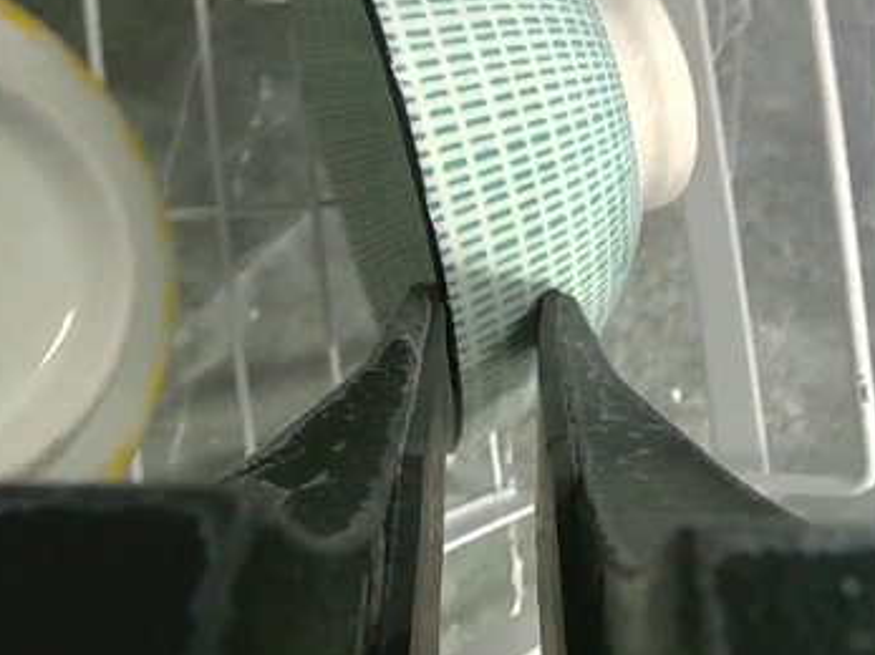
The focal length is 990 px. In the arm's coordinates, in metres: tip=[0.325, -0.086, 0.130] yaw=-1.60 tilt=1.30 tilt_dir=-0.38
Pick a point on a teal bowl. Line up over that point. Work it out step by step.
Teal bowl: pixel (503, 107)
Going straight down, the gripper lands at: (97, 357)
Offset right in the picture ≈ -0.016 m, after correcting for the viewing angle (in raw pixels, the point is right of the landing spot)
Offset up in the picture ≈ 0.027 m
Picture right, in the arm's axes = (cos(yaw), sin(yaw)) = (cos(-1.60), sin(-1.60)) = (-0.029, -1.000)
Picture up, in the arm's axes = (-sin(yaw), cos(yaw)) = (1.000, -0.029)
Move = offset right × picture right + offset up × picture up = -0.016 × (-0.029, -1.000) + 0.027 × (1.000, -0.029) = (0.027, 0.015) m
Goal = tip + move = (0.325, -0.086) + (0.027, 0.015) = (0.352, -0.071) m
Distance to move = √(0.027² + 0.015²) = 0.031 m
Lined up before the move (within 0.02 m)? 0.031 ≥ 0.02, so no
